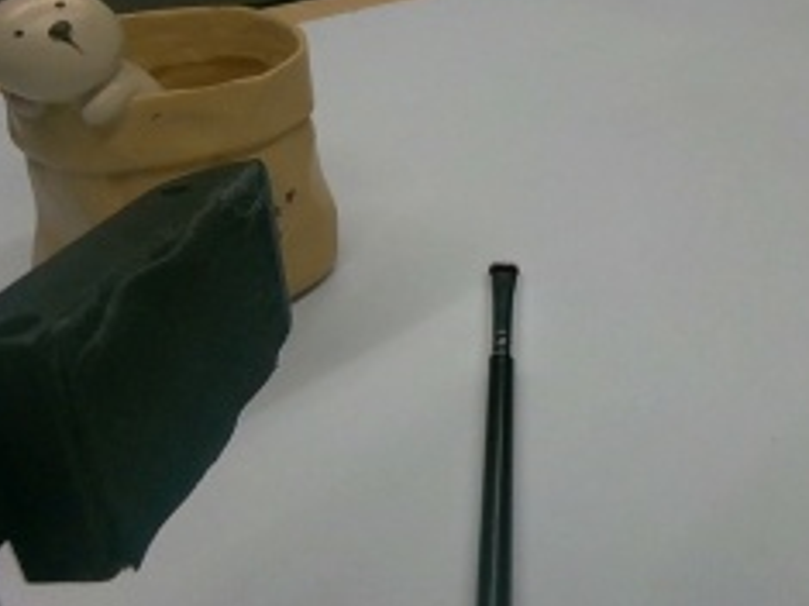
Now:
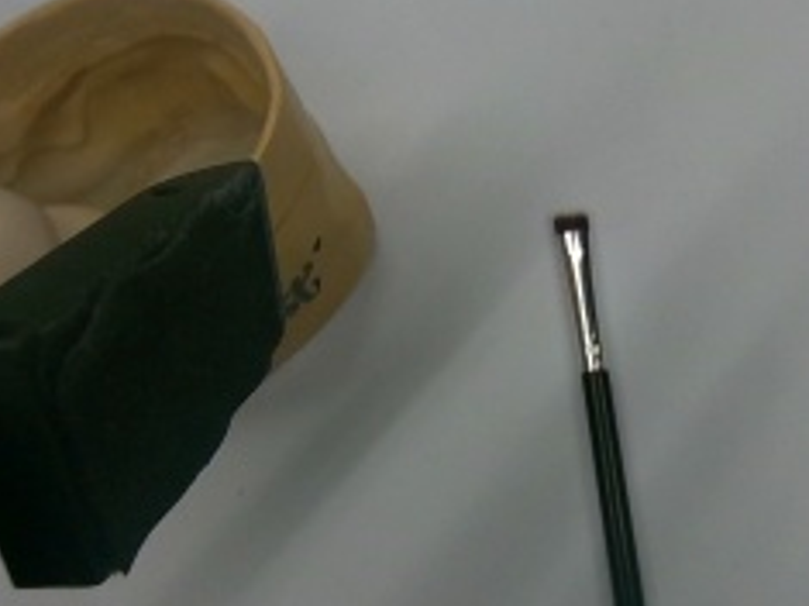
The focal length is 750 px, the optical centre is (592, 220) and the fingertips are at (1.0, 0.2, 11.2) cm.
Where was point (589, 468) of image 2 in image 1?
[480, 442]
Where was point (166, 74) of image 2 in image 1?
[219, 86]
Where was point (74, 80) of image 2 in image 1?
[156, 73]
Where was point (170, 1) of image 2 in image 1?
[248, 24]
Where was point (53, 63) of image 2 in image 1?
[146, 52]
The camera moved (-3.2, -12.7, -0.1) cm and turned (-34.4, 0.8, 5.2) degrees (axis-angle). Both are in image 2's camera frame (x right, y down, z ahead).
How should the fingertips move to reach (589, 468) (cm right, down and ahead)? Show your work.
Same point in image 1: (480, 442)
Lens distortion: small
Without the rotation = (480, 442) rotated by (34.4, -0.8, -5.2) degrees = (468, -12)
Shift in y = -12 − 468 = -480 px
Pixels from centre = -12 − 220 = -232 px
Depth = (focal length × move down − pixels from centre × move ahead) ÷ shift = (750 × (-12.7) − (-232) × (-0.1)) ÷ (-480) = (-9525 − 23.2) ÷ (-480) = -9548.2 ÷ (-480) = 19.9 cm
Right of the camera = (x − centre x) × depth ÷ focal length = (589 − 592) × 19.9 ÷ 750 = -0.1 cm
Down from the camera = (y − centre y) × depth ÷ focal length = (468 − 220) × 19.9 ÷ 750 = 6.6 cm
From the fingertips = (right, down, depth) − fingertips = (-0.1, 6.6, 19.9) − (1.0, 0.2, 11.2) = (-1.1, 6.4, 8.7) cm
If I closed now, would that point be between the fingertips? no
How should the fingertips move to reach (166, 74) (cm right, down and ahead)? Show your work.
Same point in image 1: (219, 86)
Lens distortion: small
Without the rotation = (219, 86) rotated by (34.4, -0.8, -5.2) degrees = (28, -463)
Shift in y = -463 − 74 = -537 px
Pixels from centre = -463 − 220 = -683 px
Depth = (focal length × move down − pixels from centre × move ahead) ÷ shift = (750 × (-12.7) − (-683) × (-0.1)) ÷ (-537) = (-9525 − 68.3) ÷ (-537) = -9593.3 ÷ (-537) = 17.9 cm
Right of the camera = (x − centre x) × depth ÷ focal length = (166 − 592) × 17.9 ÷ 750 = -10.2 cm
Down from the camera = (y − centre y) × depth ÷ focal length = (74 − 220) × 17.9 ÷ 750 = -3.5 cm
From the fingertips = (right, down, depth) − fingertips = (-10.2, -3.5, 17.9) − (1.0, 0.2, 11.2) = (-11.2, -3.7, 6.7) cm
If I closed now, would that point be between the fingertips? no
